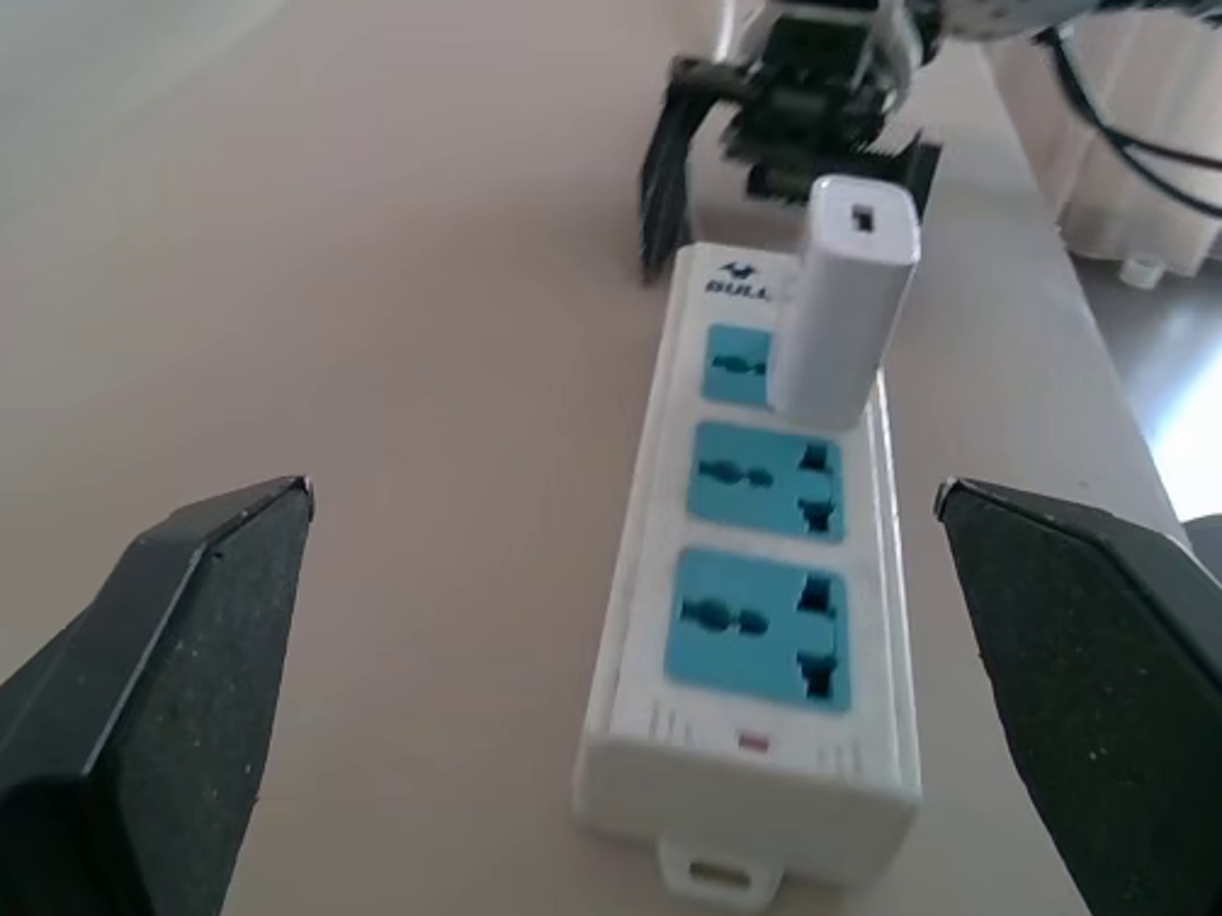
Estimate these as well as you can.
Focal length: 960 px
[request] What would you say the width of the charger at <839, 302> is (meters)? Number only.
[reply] 0.022
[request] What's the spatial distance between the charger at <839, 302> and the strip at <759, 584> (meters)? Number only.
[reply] 0.062
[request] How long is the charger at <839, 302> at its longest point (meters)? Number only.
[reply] 0.055
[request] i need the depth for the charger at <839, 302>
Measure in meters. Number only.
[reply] 0.198
